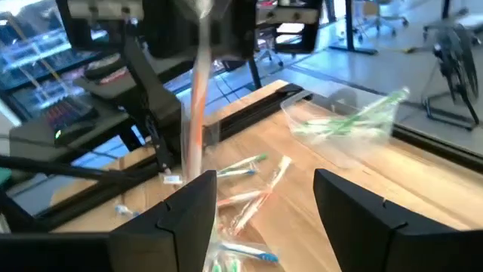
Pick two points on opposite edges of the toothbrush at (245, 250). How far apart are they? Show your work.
Physical size ≈ 8.6 cm
Endpoints: (221, 244), (278, 259)
Size in the image = √((278 - 221)² + (259 - 244)²) = 59 px
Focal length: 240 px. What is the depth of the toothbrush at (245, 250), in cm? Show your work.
Depth = focal length · physical size / size in the image = 240 · 8.6 / 59 = 35.0 cm
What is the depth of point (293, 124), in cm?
56.8
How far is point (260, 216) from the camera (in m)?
0.411
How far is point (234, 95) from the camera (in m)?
3.089
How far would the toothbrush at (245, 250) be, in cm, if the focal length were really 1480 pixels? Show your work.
Depth = focal length · physical size / size in the image = 1480 · 8.6 / 59 = 215.7 cm
